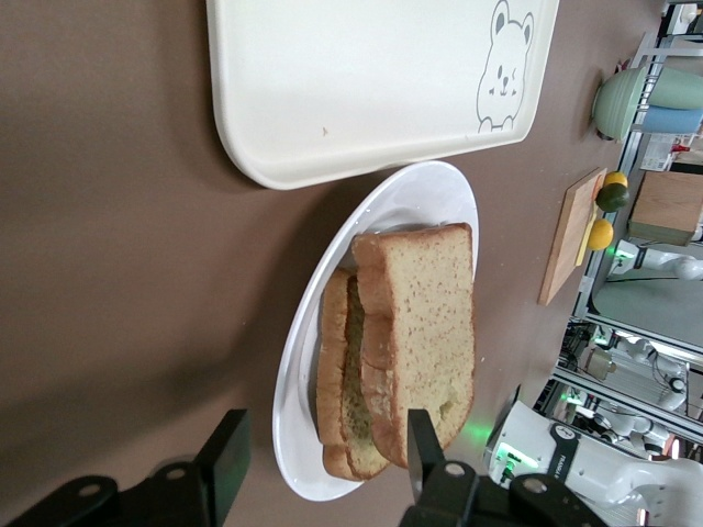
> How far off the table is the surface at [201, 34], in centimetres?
It's 0.0 centimetres up.
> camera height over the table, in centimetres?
The camera is at 14.3 centimetres.
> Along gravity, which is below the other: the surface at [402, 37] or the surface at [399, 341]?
The surface at [402, 37] is lower.
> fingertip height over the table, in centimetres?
I'd estimate 6.4 centimetres.
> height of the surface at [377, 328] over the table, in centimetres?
It's 4.3 centimetres up.
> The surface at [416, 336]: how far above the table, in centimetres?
Its height is 5.4 centimetres.
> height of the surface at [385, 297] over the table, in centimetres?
It's 4.4 centimetres up.
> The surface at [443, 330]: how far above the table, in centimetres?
Its height is 5.7 centimetres.
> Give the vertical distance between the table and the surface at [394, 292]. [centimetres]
Its height is 4.6 centimetres.
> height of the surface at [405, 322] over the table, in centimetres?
Its height is 5.1 centimetres.
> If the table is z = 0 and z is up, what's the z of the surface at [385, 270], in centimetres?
Its height is 4.1 centimetres.
